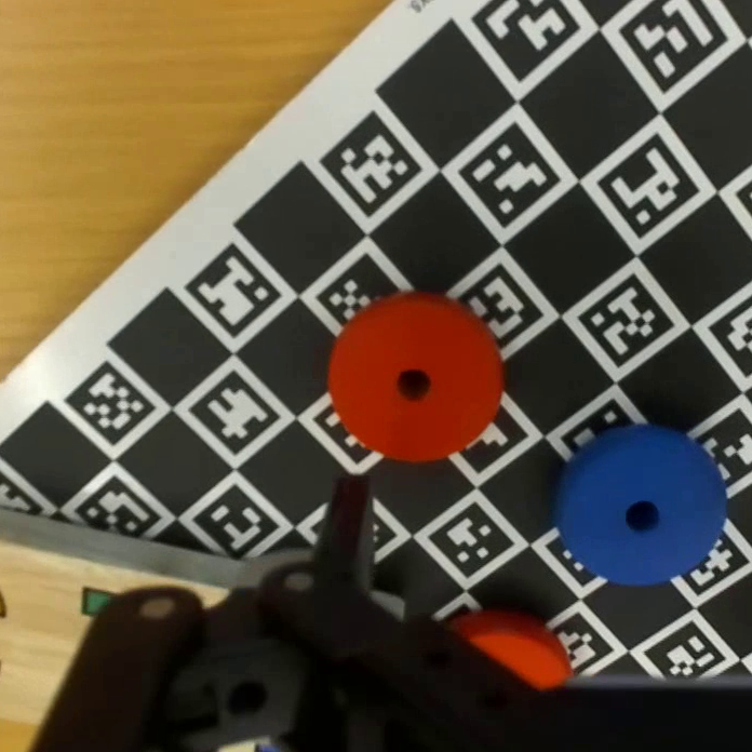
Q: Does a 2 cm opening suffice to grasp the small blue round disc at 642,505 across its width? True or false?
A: False.
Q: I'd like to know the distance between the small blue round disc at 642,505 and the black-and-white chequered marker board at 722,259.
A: ~5.7 cm.
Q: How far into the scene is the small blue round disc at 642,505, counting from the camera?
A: ~18.0 cm.
